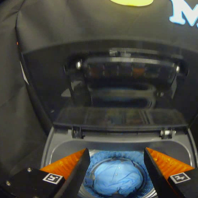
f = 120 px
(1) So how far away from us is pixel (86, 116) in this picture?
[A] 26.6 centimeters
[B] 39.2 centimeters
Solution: [A]
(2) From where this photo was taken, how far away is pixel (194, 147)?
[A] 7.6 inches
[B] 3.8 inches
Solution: [A]
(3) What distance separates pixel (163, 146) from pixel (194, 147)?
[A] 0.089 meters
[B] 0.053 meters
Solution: [A]
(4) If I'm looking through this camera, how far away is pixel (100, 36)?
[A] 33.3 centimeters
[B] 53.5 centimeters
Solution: [B]
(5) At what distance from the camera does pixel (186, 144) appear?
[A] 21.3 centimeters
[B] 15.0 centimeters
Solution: [A]
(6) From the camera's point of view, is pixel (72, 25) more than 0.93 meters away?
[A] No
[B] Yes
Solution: [A]
